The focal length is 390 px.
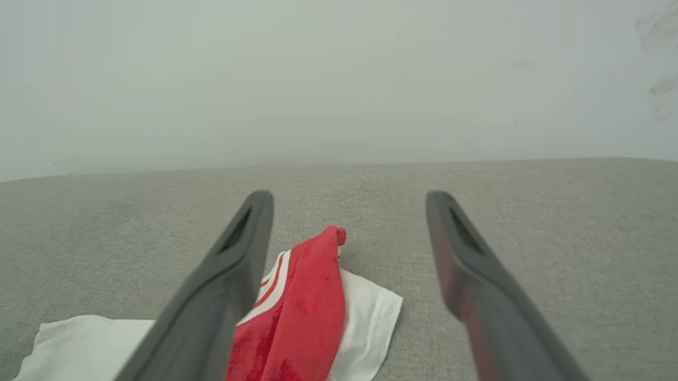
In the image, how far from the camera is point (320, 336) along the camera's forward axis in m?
0.241

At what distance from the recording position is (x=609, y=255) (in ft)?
1.024

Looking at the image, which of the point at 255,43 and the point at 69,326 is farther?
the point at 255,43

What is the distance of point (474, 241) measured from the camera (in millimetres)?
88

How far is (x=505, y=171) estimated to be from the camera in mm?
443

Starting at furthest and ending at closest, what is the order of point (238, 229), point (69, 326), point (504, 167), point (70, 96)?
1. point (70, 96)
2. point (504, 167)
3. point (69, 326)
4. point (238, 229)

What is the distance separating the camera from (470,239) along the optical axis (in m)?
0.089

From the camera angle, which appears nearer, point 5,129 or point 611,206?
point 611,206

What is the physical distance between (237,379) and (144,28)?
1.976ft

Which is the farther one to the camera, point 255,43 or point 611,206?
point 255,43

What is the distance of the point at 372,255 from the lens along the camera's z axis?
0.341 metres

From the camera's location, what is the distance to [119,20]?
614 millimetres

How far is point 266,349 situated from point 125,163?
2.241 ft

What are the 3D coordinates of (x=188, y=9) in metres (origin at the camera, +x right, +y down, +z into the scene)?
(-0.235, -0.282, 0.588)

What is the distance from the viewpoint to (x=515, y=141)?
0.628m

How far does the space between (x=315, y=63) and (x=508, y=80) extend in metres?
0.299

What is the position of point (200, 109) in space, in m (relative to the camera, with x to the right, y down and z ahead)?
(-0.247, -0.145, 0.681)

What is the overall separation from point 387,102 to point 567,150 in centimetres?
30.8

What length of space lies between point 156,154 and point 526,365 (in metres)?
0.799

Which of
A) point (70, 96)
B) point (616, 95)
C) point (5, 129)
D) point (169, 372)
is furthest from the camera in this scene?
point (5, 129)

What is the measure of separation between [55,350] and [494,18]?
62.0 centimetres

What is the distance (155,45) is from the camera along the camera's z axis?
628 mm

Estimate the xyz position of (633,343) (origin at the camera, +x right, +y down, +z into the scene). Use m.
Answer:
(0.195, 0.102, 0.249)
